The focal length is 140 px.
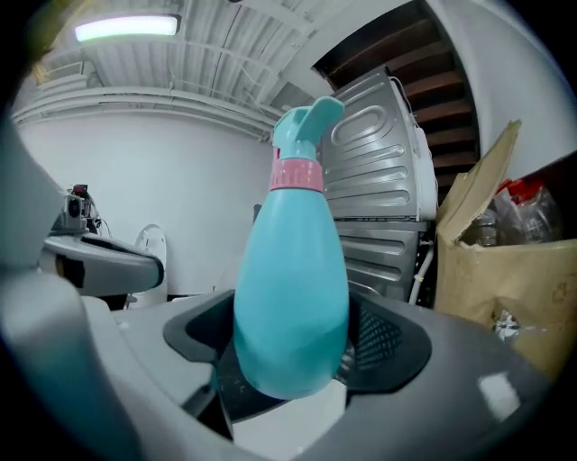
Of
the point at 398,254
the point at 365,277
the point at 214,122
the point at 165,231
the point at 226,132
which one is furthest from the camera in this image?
the point at 226,132

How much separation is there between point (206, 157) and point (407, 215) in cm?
212.3

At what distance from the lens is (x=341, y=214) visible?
1.964 feet

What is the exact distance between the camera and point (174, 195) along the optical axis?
4.446ft

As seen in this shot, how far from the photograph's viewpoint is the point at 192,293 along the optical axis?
1.457 meters

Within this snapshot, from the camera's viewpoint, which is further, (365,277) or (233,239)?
(233,239)

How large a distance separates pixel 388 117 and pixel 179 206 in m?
2.034

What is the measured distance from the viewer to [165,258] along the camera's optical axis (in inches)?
48.67

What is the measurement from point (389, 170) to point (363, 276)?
42.3 centimetres

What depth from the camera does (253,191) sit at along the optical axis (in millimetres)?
1942

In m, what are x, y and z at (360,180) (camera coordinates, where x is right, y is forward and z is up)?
(0.298, 0.525, 0.200)

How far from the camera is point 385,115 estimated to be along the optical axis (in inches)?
16.06

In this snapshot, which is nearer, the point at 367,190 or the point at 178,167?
the point at 367,190

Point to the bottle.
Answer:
(293, 289)

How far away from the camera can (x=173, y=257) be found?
4.418 feet

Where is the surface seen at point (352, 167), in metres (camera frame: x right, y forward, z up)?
(0.281, 0.556, 0.275)

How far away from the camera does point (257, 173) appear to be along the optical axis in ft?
6.447

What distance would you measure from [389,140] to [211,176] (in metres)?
1.891
